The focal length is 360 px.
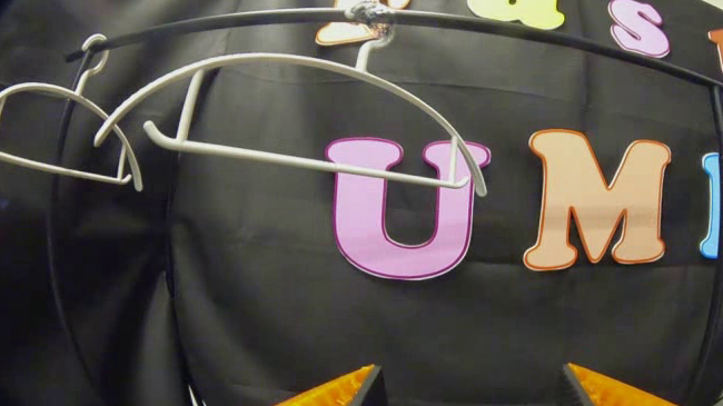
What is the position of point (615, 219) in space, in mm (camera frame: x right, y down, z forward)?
(446, 34, 514)

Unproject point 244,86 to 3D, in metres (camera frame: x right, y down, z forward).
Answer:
(-0.264, -0.270, 0.692)

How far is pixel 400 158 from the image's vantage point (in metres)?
0.624

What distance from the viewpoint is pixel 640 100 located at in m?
0.520

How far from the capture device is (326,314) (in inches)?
25.05

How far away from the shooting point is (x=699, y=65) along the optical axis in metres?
0.507

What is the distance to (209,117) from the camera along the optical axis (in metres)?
0.690

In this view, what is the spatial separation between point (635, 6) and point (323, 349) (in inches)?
45.38

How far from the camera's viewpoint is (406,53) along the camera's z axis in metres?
0.641

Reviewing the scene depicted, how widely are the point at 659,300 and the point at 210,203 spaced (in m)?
0.924

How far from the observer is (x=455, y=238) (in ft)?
1.934

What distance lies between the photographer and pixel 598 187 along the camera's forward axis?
0.520 metres

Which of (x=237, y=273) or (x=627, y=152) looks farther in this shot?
(x=237, y=273)

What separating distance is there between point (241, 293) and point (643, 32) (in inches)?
43.62

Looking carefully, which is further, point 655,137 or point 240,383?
point 240,383

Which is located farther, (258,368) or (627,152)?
(258,368)

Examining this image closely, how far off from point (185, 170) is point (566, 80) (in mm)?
793

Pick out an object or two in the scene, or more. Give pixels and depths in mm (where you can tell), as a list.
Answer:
- white hangers (295, 122)
- black rail (459, 22): 283 mm
